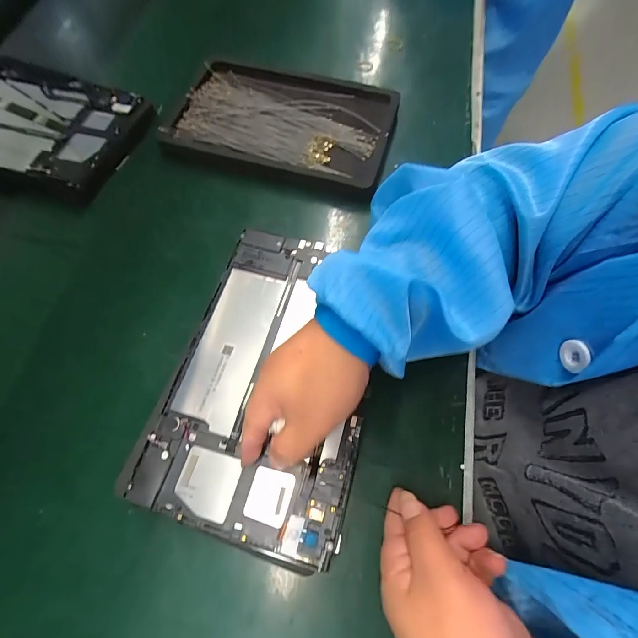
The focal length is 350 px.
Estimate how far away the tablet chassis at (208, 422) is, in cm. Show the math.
Opposite edges: (323, 244), (202, 531)
Actual size ≈ 24.8 cm
Size in pixels = √((323 − 202)² + (531 − 244)²) = 311 px
Depth = focal length × actual size / size in pixels = 350 × 24.8 / 311 = 27.9 cm
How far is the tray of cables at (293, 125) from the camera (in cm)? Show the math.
Opposite edges: (184, 98), (389, 144)
Actual size ≈ 25.2 cm
Size in pixels = √((389 − 184)² + (144 − 98)²) = 210 px
Depth = focal length × actual size / size in pixels = 350 × 25.2 / 210 = 42.0 cm
